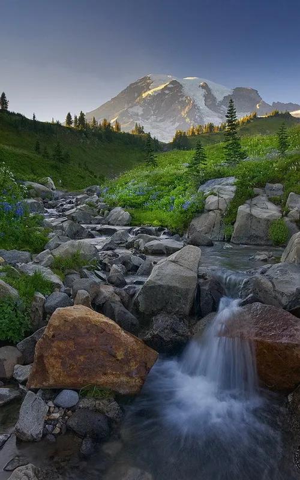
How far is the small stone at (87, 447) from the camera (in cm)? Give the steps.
Opposite edges: (87, 436), (87, 457)
Physical size ≈ 33.5 cm
Size in the image = 457 − 436 = 21 px
Focal length ≈ 320 px
Depth = focal length × physical size ÷ size in the image = 320 × 33.5 ÷ 21 = 510.5 cm
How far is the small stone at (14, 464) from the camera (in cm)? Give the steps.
Opposite edges: (3, 469), (26, 458)
Physical size ≈ 37.5 cm
Size in the image = √((26 − 3)² + (469 − 458)²) = 25 px
Depth = focal length × physical size ÷ size in the image = 320 × 37.5 ÷ 25 = 480.0 cm
